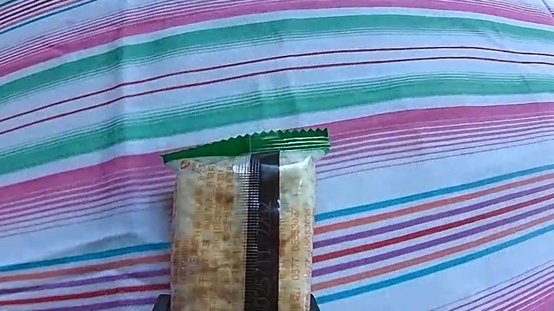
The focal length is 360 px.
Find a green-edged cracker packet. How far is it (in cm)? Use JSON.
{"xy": [240, 291], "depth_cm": 10.3}
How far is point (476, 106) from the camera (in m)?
0.15
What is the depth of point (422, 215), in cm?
13.5
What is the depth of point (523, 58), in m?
0.16
